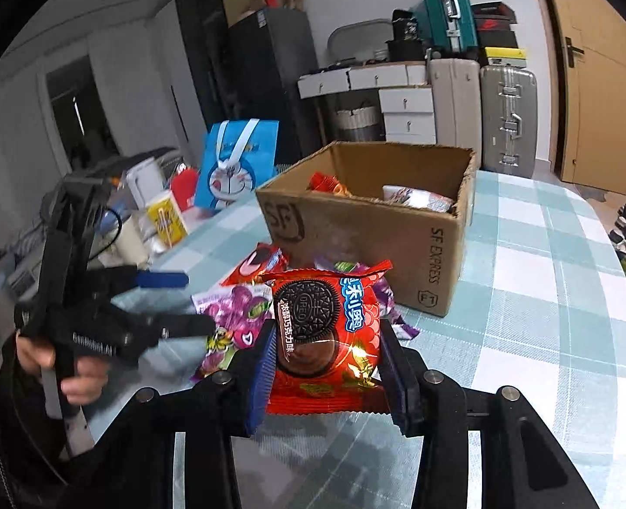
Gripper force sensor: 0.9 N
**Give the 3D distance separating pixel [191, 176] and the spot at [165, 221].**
My estimate is 30.5 centimetres.

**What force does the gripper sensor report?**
0.9 N

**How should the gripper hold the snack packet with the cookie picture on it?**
Gently, so the contents aren't crushed.

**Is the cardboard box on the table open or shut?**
The cardboard box is open at the top.

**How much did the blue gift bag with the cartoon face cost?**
I can't tell its price from the photo.

